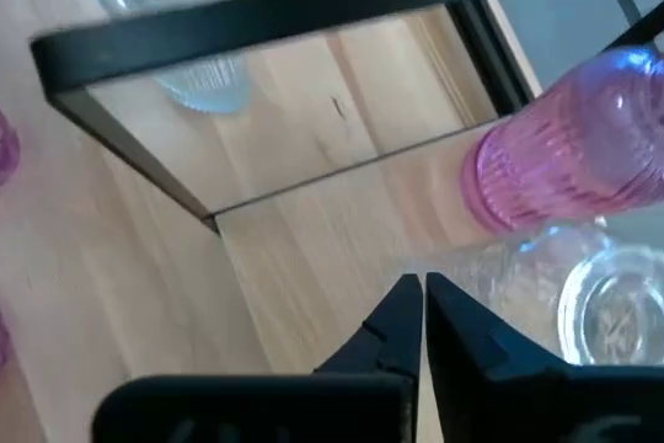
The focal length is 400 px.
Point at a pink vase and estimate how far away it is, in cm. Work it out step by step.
Position in the image: (603, 148)
Edges: (603, 53), (639, 206)
Size in pixels = sqrt((639 - 603)**2 + (206 - 53)**2) = 157 px
Actual size ~ 5.8 cm
Distance = focal length * actual size / size in pixels = 400 * 5.8 / 157 = 14.8 cm
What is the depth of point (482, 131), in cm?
23.1
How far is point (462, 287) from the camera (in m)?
0.214
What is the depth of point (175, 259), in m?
0.227
